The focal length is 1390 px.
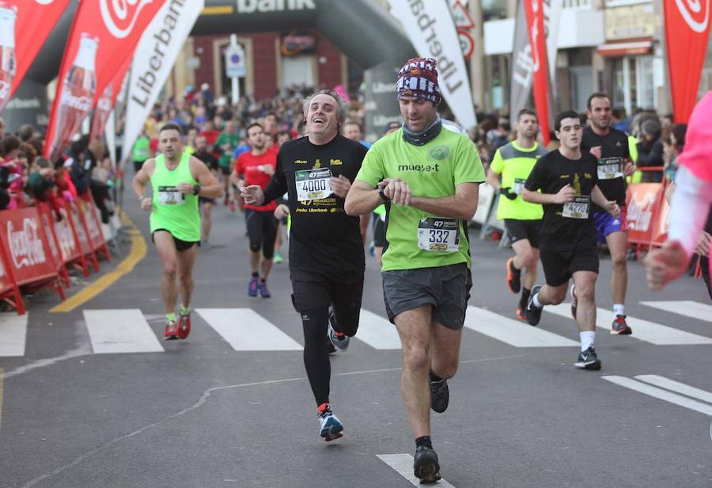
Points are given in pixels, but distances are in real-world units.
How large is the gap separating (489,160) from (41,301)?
855 cm

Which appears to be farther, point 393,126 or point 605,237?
point 393,126

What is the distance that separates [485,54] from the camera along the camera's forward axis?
45.6 m

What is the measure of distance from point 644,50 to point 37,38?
80.0 feet

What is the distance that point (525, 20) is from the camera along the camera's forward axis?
67.3 feet

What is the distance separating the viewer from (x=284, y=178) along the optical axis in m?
8.20

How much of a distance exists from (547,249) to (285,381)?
7.35ft

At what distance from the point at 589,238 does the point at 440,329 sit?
354cm

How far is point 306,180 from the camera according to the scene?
26.1 ft

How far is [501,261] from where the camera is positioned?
18250mm

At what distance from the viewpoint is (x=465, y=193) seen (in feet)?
21.9

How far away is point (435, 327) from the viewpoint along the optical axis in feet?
22.4

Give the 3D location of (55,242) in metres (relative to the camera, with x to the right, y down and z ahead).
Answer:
(-3.40, -0.02, 15.71)

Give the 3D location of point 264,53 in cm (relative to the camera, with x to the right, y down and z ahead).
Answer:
(-498, -1036, 7562)

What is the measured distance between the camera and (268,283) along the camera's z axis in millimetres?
16188

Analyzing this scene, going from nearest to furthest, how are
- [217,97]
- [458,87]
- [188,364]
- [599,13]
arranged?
[188,364]
[458,87]
[599,13]
[217,97]

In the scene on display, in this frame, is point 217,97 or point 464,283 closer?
point 464,283

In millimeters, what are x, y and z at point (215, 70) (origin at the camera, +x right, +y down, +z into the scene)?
(-7693, -9453, 75938)

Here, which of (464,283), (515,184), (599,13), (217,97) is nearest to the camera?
(464,283)

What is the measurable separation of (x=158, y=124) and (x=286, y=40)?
3210 centimetres

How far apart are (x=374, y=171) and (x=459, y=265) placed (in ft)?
2.06

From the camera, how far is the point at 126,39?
1680 cm
